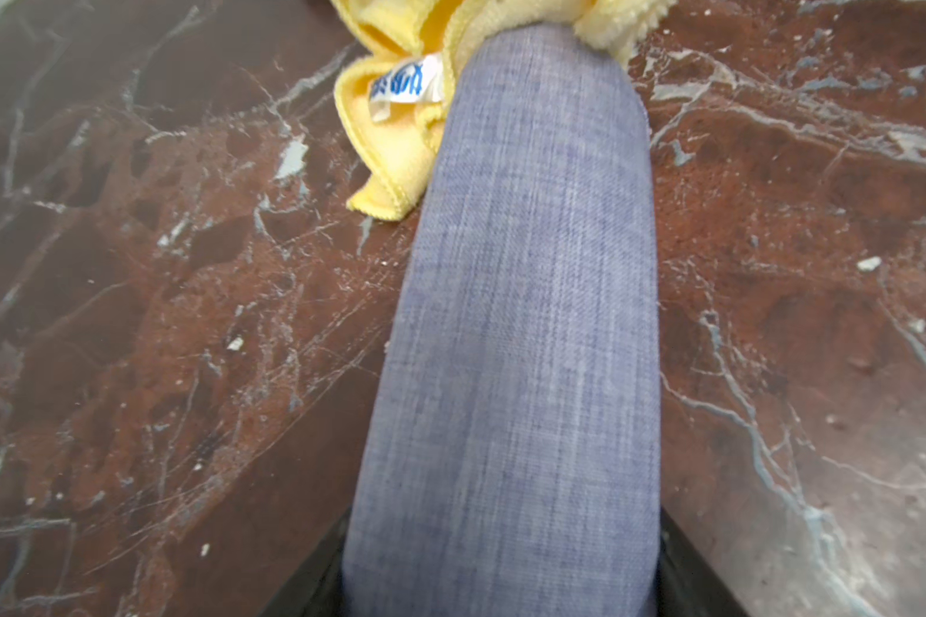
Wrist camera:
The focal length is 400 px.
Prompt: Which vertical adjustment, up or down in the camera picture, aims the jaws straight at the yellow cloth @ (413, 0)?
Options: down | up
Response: up

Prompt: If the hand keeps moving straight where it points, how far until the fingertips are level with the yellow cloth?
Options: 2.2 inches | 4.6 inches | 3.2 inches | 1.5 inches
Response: 4.6 inches

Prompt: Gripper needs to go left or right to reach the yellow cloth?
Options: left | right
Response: left

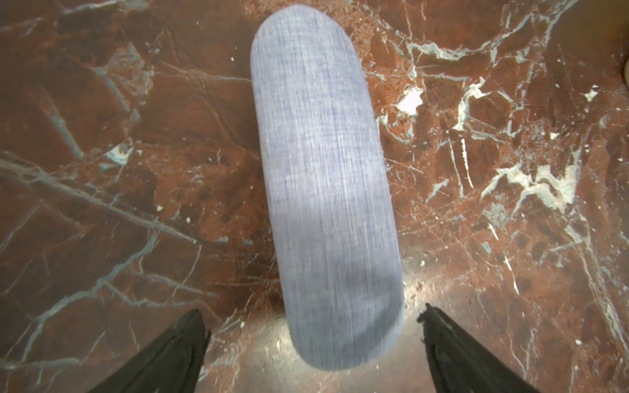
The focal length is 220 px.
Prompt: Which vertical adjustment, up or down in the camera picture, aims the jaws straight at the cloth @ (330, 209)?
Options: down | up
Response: up

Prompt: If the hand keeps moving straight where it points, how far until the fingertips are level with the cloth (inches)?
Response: 0.8 inches

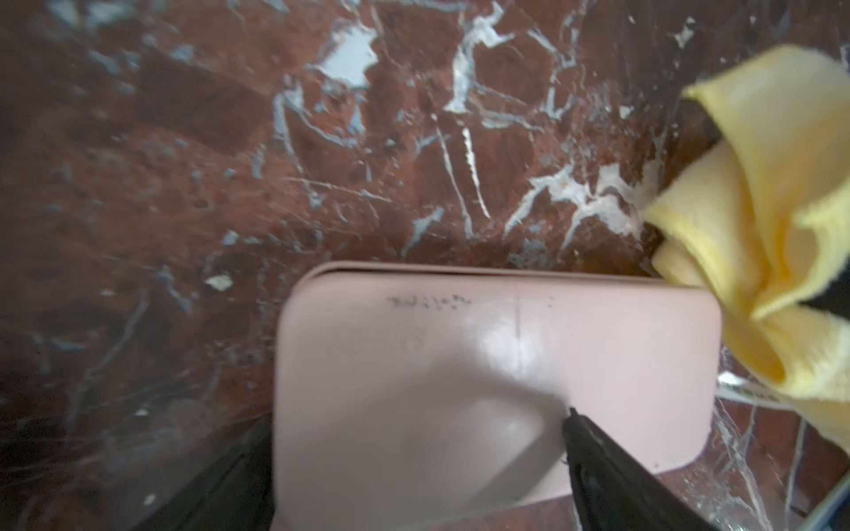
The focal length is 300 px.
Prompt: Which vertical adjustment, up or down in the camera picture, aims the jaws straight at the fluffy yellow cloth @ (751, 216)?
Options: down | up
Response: up

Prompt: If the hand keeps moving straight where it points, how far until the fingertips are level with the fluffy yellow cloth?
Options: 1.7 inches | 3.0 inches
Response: 1.7 inches

